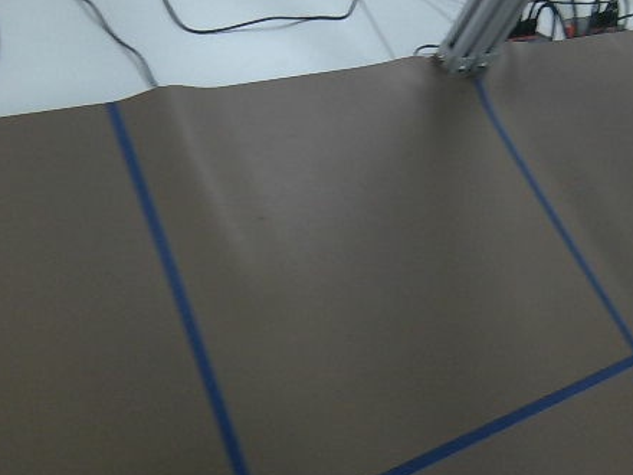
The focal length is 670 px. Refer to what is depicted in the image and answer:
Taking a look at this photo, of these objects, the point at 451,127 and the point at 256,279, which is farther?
the point at 451,127

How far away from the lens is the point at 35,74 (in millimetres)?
740

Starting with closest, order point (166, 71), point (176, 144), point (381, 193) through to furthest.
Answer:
point (176, 144) < point (381, 193) < point (166, 71)

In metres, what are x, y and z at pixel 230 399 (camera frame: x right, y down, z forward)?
(-0.066, 0.125, 0.515)

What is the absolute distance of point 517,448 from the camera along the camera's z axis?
56.7 cm

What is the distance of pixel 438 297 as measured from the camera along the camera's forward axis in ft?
2.039

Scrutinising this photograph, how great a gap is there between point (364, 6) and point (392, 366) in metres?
0.598

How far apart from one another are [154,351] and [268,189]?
7.39 inches

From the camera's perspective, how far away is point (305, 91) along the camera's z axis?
27.54 inches

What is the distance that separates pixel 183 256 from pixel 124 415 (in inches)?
5.45

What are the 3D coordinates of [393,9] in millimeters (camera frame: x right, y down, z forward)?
(114, -336, 988)

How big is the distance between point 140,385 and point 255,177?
22.0cm

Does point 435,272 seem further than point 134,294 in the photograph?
Yes

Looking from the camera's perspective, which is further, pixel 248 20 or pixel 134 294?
pixel 248 20

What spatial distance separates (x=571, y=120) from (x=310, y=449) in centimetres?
53.9

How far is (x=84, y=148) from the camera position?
1.923 feet

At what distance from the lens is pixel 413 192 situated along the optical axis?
67.8cm

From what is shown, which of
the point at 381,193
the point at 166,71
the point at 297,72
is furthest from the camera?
the point at 297,72

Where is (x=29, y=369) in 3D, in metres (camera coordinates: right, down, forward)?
(-0.203, 0.094, 0.483)

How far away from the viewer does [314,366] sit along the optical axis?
549 millimetres

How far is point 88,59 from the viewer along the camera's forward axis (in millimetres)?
772

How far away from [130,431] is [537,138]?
55.4 cm

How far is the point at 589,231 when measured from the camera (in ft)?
2.387
